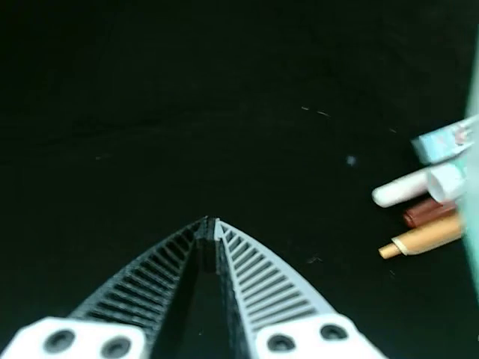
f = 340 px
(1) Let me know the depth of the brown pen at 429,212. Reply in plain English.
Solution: I'd estimate 205 mm.
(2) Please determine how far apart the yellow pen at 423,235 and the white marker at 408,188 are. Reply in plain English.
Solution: Around 30 mm.
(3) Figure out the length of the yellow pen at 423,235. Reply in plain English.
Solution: About 49 mm.
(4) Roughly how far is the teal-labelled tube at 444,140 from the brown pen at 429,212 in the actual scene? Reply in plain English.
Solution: Looks like 45 mm.
